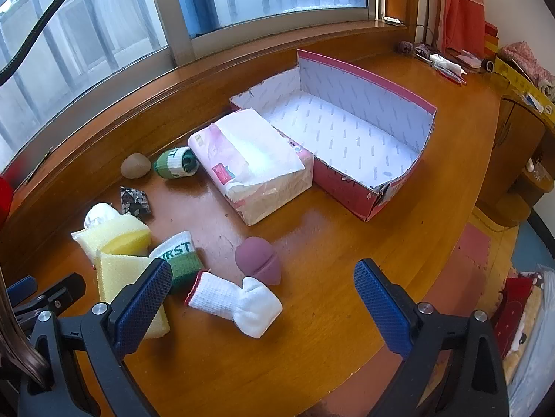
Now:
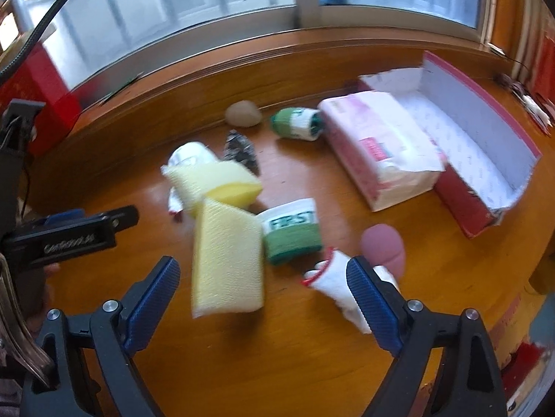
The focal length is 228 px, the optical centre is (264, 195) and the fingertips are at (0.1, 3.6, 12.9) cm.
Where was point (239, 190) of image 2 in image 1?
[129, 239]
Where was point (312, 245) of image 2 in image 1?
[190, 271]
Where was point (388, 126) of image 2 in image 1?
[236, 146]
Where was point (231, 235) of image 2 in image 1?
[124, 278]
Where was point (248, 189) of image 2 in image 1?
[136, 236]
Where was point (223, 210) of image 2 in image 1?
[115, 259]
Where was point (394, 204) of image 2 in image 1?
[268, 213]
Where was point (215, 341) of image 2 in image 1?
[148, 367]
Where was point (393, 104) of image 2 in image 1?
[254, 118]
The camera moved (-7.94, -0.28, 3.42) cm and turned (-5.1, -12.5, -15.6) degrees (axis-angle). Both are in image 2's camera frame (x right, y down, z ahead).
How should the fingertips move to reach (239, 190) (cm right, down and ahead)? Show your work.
Match in image 1: (129, 239)
Lens distortion: too large to triangulate
Depth by eye ≈ 20.7 cm
Right of the camera = (x - centre x) * depth / focal length = (239 - 264) * 20.7 / 228 = -2.3 cm
Down from the camera = (y - centre y) * depth / focal length = (190 - 195) * 20.7 / 228 = -0.5 cm
Offset = (right, down, depth) - fingertips = (-2.3, -0.5, 20.7) - (0.1, 3.6, 12.9) = (-2.4, -4.1, 7.8) cm
Between the fingers? no
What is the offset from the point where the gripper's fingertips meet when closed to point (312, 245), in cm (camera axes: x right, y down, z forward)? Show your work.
Match in image 1: (190, 271)
Lens distortion: too large to triangulate
Depth by eye ≈ 18.3 cm
Right of the camera ≈ 4.0 cm
Down from the camera ≈ 4.1 cm
Offset = (right, down, depth) - fingertips = (4.0, 4.1, 18.3) - (0.1, 3.6, 12.9) = (3.9, 0.5, 5.4) cm
Between the fingers? no
